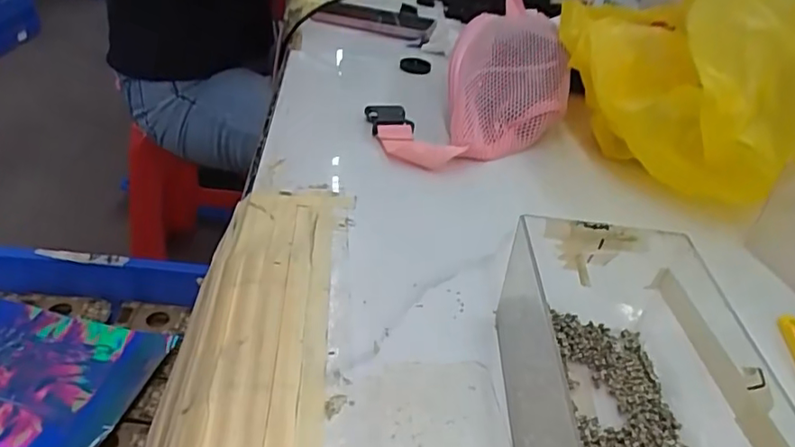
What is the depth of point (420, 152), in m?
0.484
